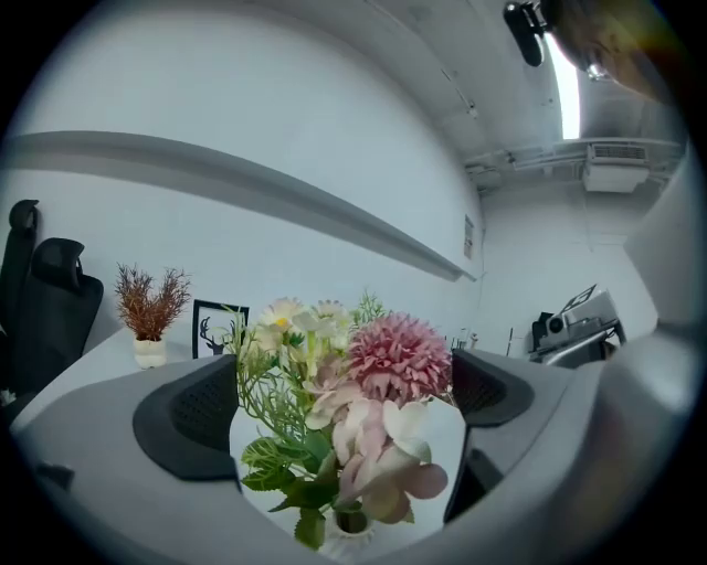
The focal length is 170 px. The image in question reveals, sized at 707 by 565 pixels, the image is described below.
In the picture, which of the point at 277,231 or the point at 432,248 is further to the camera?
the point at 432,248

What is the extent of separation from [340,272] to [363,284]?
0.196m

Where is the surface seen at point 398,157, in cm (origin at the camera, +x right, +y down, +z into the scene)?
(33.4, -86.8, 101.5)

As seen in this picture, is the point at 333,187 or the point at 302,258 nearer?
the point at 333,187

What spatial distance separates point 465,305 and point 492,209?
67.58 inches

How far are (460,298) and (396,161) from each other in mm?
1946

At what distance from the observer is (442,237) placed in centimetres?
141.0

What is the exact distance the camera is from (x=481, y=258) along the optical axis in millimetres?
2239

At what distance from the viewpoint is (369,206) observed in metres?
0.878

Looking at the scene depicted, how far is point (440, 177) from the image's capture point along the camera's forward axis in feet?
4.554

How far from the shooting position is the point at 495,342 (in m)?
1.873

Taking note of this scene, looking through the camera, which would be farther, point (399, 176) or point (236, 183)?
point (399, 176)

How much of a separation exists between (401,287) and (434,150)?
144.2 centimetres

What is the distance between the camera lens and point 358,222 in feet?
3.340

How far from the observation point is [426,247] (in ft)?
4.198

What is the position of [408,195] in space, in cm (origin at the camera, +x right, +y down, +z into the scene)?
(40.4, -58.9, 108.3)

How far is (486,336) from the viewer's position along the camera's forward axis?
1991mm

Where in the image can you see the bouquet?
(343, 408)
